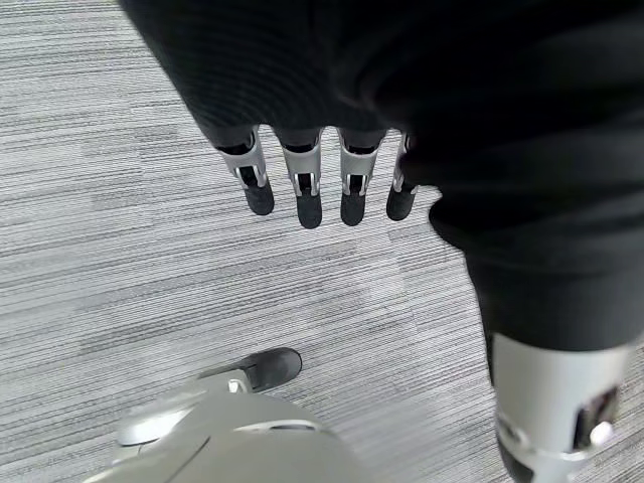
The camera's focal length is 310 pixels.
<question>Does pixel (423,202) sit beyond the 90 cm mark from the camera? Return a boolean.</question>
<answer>False</answer>
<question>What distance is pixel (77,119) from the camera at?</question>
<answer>55.5 cm.</answer>
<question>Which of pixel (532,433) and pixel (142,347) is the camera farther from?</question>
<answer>Pixel (142,347).</answer>
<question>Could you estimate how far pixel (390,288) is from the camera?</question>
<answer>60.9 cm.</answer>
